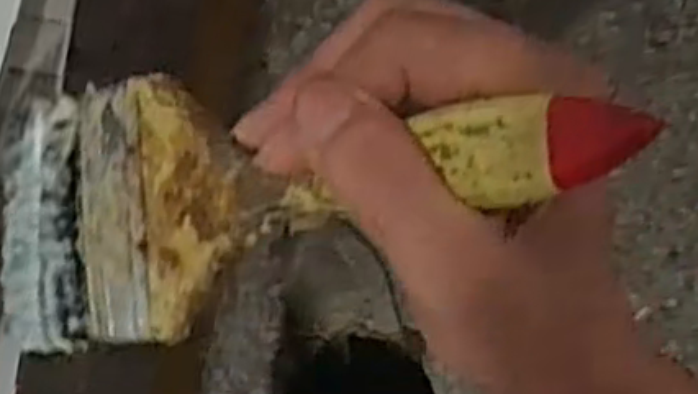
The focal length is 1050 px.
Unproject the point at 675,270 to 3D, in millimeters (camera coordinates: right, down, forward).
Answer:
(357, 80, 1165)

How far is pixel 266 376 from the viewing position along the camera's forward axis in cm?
110.4

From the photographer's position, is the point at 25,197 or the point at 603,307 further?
the point at 25,197

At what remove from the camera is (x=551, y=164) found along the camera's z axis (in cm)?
21.9

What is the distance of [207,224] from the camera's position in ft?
0.892

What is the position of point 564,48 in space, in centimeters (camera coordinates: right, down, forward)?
(22.5, -15.5, 110.8)

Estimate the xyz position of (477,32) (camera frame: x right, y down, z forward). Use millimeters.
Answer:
(28, -36, 233)

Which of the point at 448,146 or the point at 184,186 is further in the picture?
the point at 184,186

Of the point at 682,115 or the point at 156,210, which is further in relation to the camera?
the point at 682,115

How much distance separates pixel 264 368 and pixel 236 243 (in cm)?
85.5

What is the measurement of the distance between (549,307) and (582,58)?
35.89 inches

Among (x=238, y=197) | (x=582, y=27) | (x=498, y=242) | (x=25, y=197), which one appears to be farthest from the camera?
(x=582, y=27)

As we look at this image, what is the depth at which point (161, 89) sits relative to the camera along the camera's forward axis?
0.931 ft

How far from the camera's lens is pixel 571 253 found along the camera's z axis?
0.244m

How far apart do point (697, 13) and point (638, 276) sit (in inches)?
11.34

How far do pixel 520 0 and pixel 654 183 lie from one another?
26.1cm

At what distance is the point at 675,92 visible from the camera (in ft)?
3.744

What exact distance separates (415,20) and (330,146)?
0.034 m

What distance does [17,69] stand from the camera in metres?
0.329

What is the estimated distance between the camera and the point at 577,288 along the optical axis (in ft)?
0.804

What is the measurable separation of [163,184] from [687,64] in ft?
3.154

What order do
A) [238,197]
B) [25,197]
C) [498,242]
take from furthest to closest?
[25,197] → [238,197] → [498,242]

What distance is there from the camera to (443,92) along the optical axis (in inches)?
9.24
